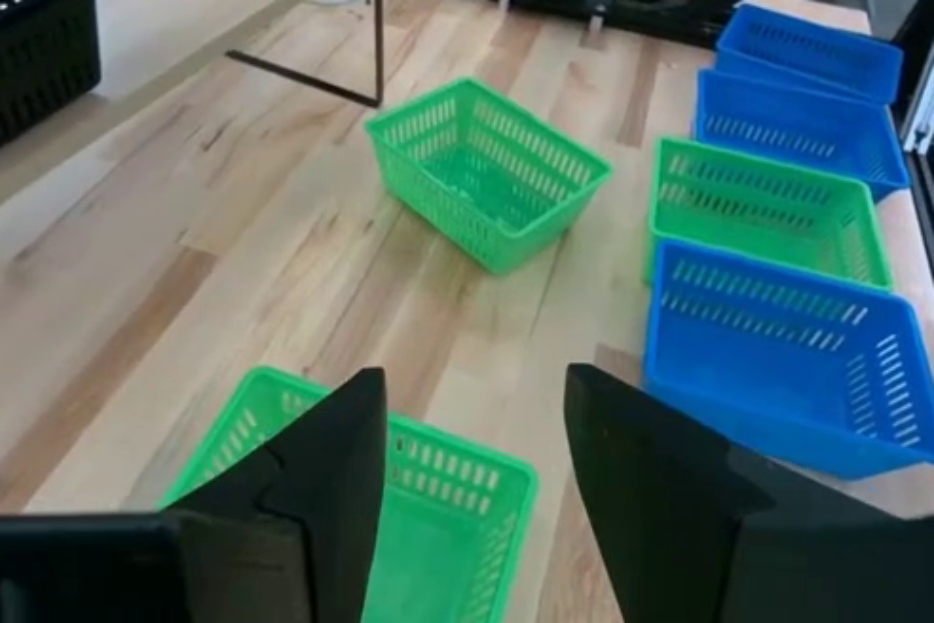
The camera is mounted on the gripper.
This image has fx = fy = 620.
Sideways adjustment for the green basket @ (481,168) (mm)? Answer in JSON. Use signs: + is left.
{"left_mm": -41}
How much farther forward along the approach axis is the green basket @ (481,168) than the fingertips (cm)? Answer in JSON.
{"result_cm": 42.5}
